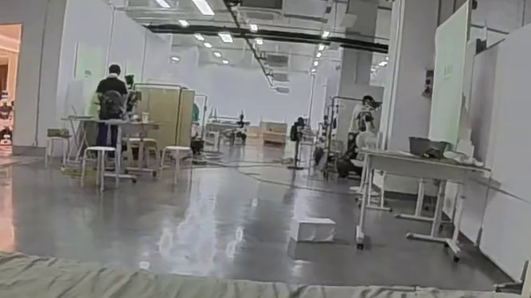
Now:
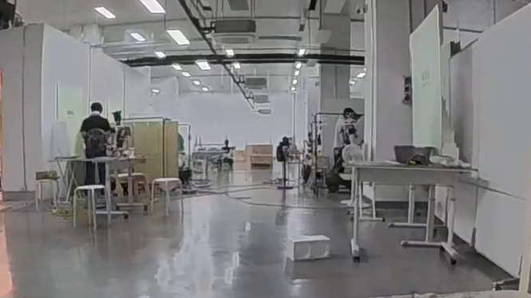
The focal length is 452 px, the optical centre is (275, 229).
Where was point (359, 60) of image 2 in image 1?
[382, 48]
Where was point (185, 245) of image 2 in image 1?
[190, 216]
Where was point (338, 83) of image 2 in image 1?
[359, 69]
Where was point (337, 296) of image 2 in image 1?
[338, 280]
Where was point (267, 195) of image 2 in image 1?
[276, 174]
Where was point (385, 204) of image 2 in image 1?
[394, 195]
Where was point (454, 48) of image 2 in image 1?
[480, 46]
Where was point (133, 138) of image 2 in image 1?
[146, 104]
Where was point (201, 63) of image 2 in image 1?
[224, 35]
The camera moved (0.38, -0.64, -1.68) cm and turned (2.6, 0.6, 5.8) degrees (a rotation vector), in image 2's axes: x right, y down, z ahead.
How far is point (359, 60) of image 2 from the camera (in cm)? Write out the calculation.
Same point in image 1: (382, 48)
Lens distortion: too large to triangulate
Estimated depth ≈ 704.3 cm
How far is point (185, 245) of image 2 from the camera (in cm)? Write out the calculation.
Same point in image 1: (190, 216)
Lens distortion: small
Without the rotation = (190, 216) rotated by (-2.6, -0.6, -5.8) degrees = (185, 245)
Parallax in x = 185 − 185 = 0 px, too small to triangulate
Estimated depth ≈ 402.8 cm
